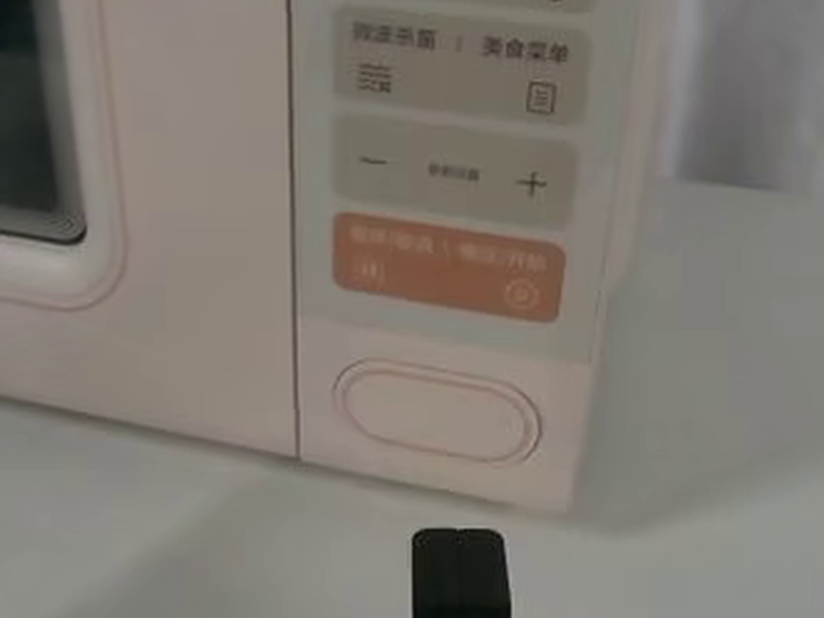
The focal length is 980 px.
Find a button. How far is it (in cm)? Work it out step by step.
Location: (413, 408)
Edge pixels: (337, 394), (542, 432)
Size in the image = √((542 - 337)² + (432 - 394)²) = 208 px
Actual size ≈ 5.7 cm
Depth = focal length · actual size / size in the image = 980 · 5.7 / 208 = 26.9 cm
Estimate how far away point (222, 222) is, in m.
0.26
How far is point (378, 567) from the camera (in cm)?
27.4
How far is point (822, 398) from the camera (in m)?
0.35
